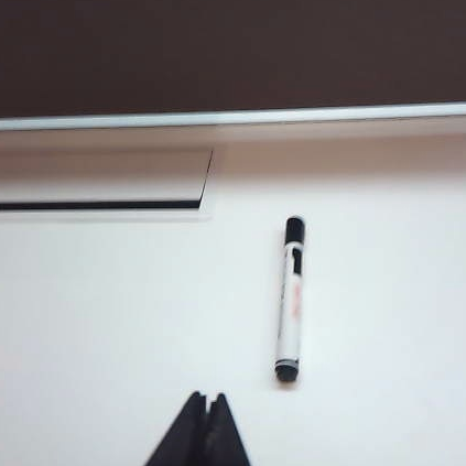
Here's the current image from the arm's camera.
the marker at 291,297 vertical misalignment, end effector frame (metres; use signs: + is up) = -0.159
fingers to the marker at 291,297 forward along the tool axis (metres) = 0.221
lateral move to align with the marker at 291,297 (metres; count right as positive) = 0.029
